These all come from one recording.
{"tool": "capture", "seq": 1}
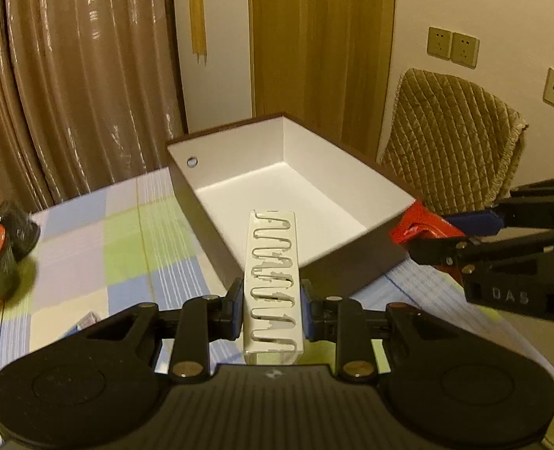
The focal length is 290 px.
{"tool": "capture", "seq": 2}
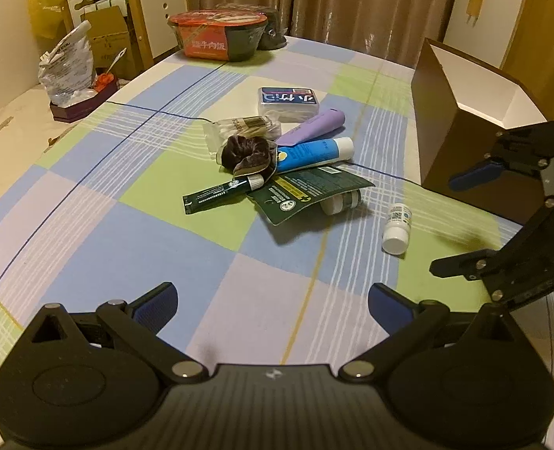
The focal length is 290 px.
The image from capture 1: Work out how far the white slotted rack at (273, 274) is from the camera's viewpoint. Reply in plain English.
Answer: The scene depth at the white slotted rack at (273, 274) is 14.4 cm.
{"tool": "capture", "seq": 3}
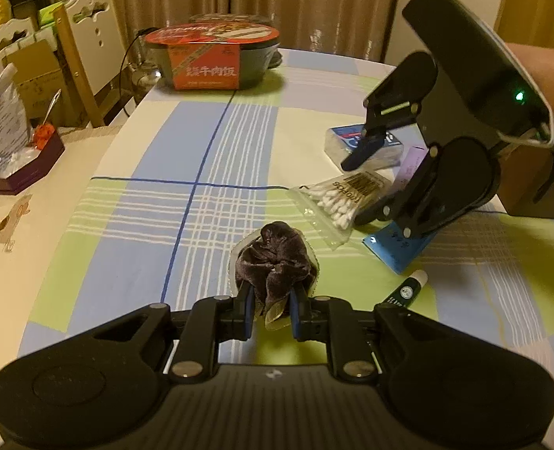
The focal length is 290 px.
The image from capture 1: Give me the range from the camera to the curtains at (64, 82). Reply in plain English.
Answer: The distance from the camera to the curtains at (64, 82) comes out to 95.8 cm.
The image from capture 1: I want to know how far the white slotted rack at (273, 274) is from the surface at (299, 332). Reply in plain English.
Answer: Between the white slotted rack at (273, 274) and the surface at (299, 332), the distance is 3.3 cm.
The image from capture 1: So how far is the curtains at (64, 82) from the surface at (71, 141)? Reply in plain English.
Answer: Straight-line distance, the curtains at (64, 82) to the surface at (71, 141): 30.2 cm.
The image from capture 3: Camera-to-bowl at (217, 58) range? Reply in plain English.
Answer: In camera coordinates, the bowl at (217, 58) has a depth of 35.3 cm.
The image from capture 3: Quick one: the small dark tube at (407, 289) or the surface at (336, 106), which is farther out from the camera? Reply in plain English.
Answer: Depth comparison of the surface at (336, 106) and the small dark tube at (407, 289): the farther is the surface at (336, 106).
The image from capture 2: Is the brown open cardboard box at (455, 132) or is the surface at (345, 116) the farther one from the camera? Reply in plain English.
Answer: Looking at the brown open cardboard box at (455, 132) and the surface at (345, 116), the one further back is the surface at (345, 116).
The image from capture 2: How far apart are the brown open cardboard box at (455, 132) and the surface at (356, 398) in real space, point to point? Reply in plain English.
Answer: In the real scene, the brown open cardboard box at (455, 132) and the surface at (356, 398) are separated by 30.4 cm, point to point.
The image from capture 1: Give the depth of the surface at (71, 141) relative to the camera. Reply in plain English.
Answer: The estimated depth of the surface at (71, 141) from the camera is 113.1 cm.
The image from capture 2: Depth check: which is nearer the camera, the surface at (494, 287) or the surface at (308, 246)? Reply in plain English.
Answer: Of the two, the surface at (494, 287) and the surface at (308, 246), the one nearest the camera is the surface at (494, 287).
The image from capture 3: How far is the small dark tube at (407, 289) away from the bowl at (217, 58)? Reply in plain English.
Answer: The direct distance between the small dark tube at (407, 289) and the bowl at (217, 58) works out to 36.6 cm.
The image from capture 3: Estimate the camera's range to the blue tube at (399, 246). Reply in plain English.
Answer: Along the camera's viewing axis, the blue tube at (399, 246) is 24.5 cm out.
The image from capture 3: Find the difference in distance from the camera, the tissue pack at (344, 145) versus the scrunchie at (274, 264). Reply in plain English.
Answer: With the scrunchie at (274, 264) set to zero depth, the tissue pack at (344, 145) sits at 15.2 cm.
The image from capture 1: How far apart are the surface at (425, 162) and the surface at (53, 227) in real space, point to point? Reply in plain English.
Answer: The distance from the surface at (425, 162) to the surface at (53, 227) is 96.3 cm.
